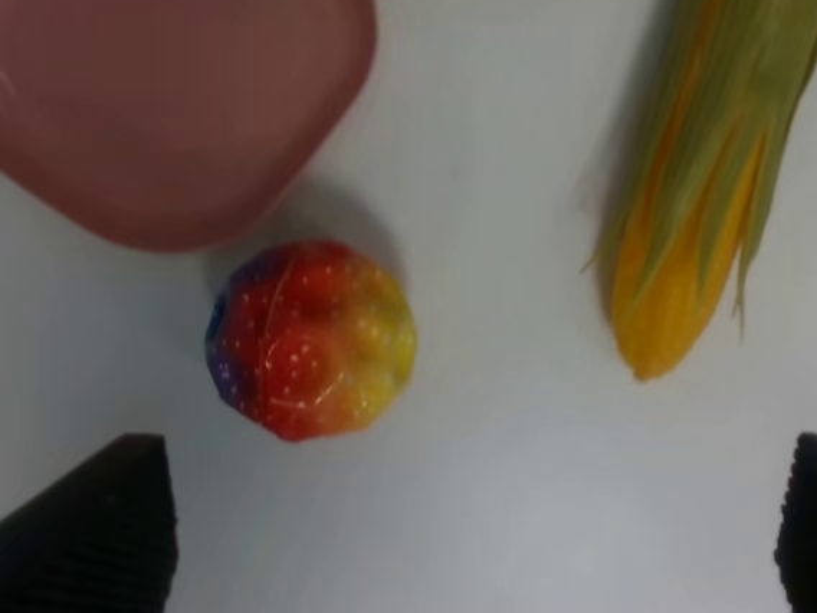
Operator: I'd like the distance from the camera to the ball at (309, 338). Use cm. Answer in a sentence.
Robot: The ball at (309, 338) sits about 25.4 centimetres away.
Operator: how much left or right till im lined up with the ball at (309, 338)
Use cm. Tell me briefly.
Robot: 4.7 centimetres left.
